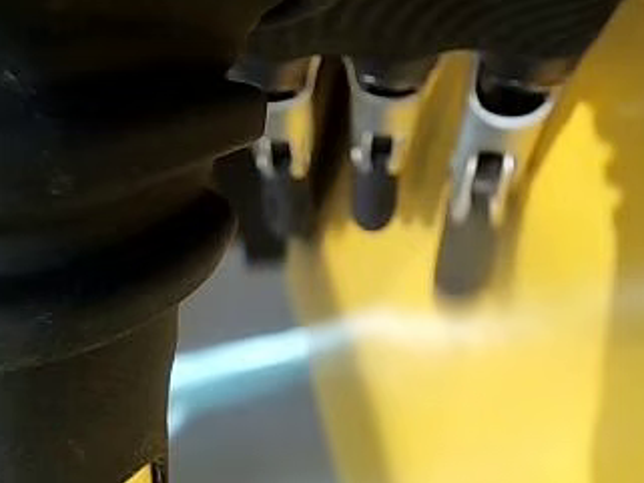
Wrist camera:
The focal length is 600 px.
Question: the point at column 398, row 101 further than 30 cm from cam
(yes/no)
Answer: no

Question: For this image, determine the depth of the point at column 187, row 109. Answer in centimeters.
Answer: 5.7

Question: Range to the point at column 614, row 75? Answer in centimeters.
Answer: 11.1

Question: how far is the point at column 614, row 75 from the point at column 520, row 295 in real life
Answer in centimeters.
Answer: 5.8

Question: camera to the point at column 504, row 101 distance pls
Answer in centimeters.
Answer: 12.6

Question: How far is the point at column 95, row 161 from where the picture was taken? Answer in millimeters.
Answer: 50

